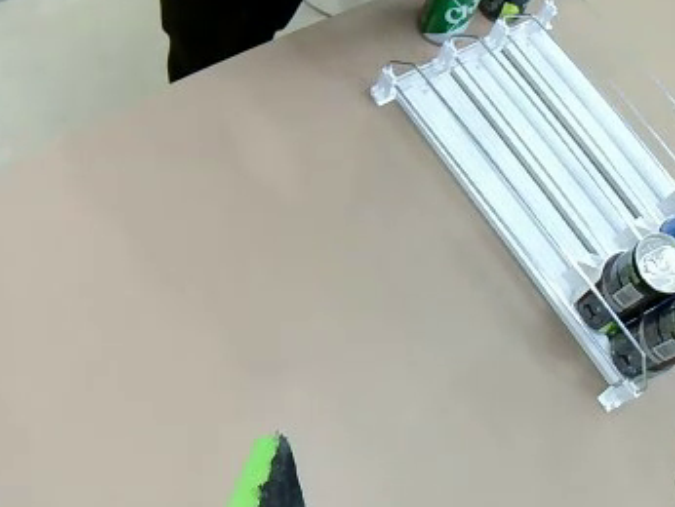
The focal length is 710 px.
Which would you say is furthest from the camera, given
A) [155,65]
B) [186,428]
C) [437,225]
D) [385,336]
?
[155,65]

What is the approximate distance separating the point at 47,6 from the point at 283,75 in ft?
4.469

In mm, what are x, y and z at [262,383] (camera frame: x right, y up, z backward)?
(-61, -103, -557)

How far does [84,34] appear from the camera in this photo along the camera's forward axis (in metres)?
1.693

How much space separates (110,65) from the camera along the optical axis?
1.672 metres

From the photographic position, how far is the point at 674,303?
0.513 meters

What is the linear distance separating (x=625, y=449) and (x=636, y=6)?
0.556 metres

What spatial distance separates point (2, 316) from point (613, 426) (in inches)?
21.15

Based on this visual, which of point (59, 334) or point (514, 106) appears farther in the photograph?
point (514, 106)

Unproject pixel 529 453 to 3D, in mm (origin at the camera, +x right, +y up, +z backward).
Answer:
(160, -172, -568)

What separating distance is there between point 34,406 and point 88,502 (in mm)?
86

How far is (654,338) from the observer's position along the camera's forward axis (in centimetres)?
52.9

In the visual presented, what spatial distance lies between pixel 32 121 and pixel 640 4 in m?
1.364

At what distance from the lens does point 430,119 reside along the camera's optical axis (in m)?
0.668

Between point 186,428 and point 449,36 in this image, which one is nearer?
point 186,428

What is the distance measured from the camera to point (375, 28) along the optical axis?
2.327 ft

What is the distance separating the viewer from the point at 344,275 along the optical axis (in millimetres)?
603

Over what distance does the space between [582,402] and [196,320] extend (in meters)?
0.342

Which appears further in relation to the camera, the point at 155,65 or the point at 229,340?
the point at 155,65

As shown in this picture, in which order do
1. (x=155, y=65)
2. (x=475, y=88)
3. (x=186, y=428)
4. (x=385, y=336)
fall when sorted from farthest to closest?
(x=155, y=65) > (x=475, y=88) > (x=385, y=336) > (x=186, y=428)

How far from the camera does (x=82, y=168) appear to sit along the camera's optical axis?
0.601 meters

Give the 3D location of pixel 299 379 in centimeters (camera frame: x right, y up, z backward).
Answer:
(-3.2, -10.1, -56.4)

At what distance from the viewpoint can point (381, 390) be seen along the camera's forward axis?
0.571m
